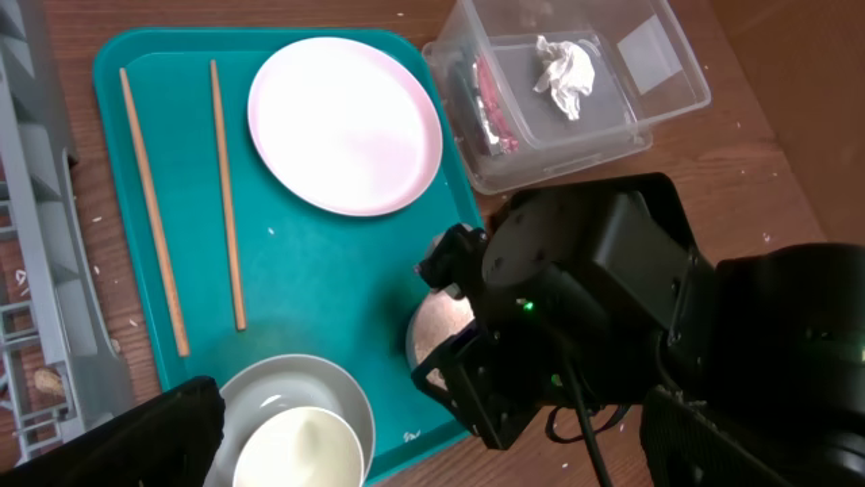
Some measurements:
How does the white plate @ (343,117) compare with the smaller dish @ (302,452) in distance from the camera? Answer farther or closer.
Farther
With the gripper camera view in mind, would the white plate @ (343,117) be narrower than 26 centimeters? Yes or no?
Yes
Which way does the white plate @ (343,117) have to go in the picture to reach the smaller dish @ (302,452)? Up or down?
Down
